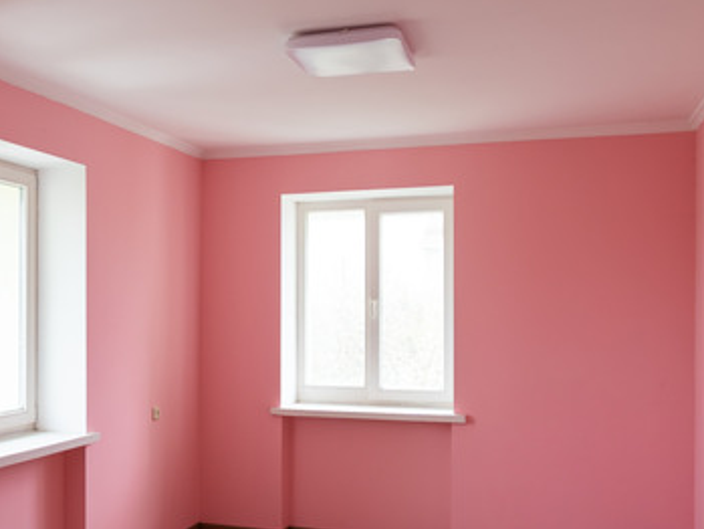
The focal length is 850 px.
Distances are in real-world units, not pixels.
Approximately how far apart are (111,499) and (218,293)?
5.37ft

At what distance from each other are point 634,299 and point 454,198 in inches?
46.6

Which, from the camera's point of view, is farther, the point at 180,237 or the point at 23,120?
the point at 180,237

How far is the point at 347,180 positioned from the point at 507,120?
3.69 ft

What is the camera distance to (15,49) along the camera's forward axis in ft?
10.9

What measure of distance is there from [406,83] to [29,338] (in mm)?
2329

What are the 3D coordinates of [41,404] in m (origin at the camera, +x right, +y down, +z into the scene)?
(-1.65, 0.74, 4.36)

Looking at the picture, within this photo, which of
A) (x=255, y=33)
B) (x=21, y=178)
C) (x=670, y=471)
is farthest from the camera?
(x=670, y=471)

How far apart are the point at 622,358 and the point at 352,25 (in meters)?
2.82

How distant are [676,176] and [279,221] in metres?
2.40

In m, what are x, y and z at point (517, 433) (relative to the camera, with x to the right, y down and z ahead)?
(0.97, 1.00, 5.19)

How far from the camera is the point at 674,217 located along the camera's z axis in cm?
499

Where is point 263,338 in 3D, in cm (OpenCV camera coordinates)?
(-60, 49, 561)

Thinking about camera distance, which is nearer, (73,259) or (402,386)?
(73,259)

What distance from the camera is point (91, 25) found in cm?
307

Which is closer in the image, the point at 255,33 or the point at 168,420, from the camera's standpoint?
the point at 255,33

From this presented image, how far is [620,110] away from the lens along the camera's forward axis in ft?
15.3

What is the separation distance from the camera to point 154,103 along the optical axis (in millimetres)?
4347

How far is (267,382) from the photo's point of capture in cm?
560

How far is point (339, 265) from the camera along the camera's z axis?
229 inches

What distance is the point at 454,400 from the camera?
5.30m

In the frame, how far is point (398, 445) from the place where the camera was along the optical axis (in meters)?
5.47

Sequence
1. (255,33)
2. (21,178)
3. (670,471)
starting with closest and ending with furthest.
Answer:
(255,33) < (21,178) < (670,471)
